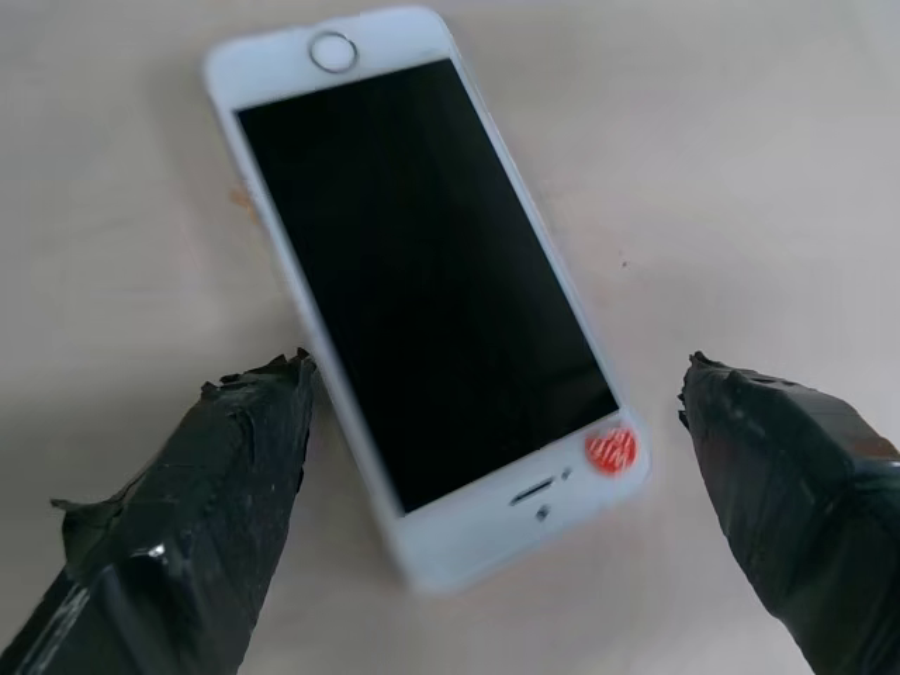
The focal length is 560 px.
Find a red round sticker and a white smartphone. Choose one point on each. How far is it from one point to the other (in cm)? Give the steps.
Red round sticker: at (611, 453), depth ≈ 10.7 cm
White smartphone: at (492, 432), depth ≈ 10.5 cm
Difference in the image plane ≈ 2.4 cm
Depth difference = 10.7 - 10.5 = 0.2 cm
Total distance = sqrt(difference in the image plane^2 + depth difference^2) = sqrt(2.4^2 + 0.2^2) = 2.4 cm
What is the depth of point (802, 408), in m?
0.070
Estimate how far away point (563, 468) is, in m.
0.105
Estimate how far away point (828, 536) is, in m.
0.061
